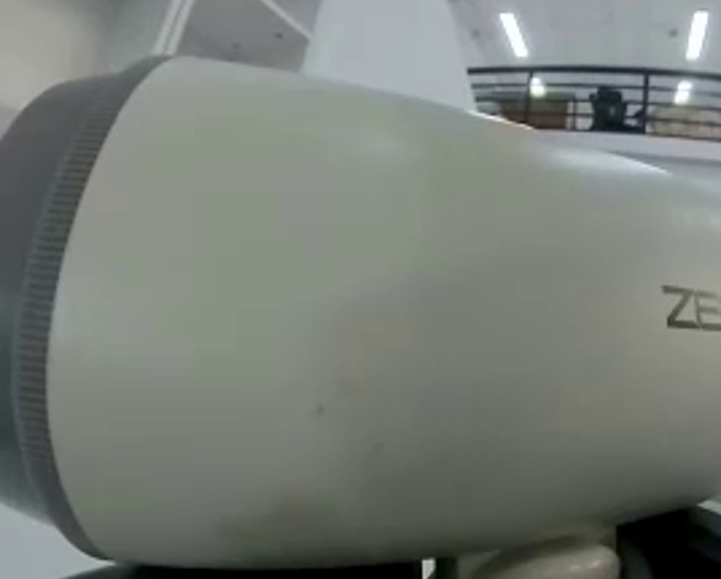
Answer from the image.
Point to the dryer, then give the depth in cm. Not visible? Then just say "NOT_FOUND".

(359, 313), 4.7 cm

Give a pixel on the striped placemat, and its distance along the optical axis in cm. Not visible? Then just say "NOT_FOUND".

NOT_FOUND

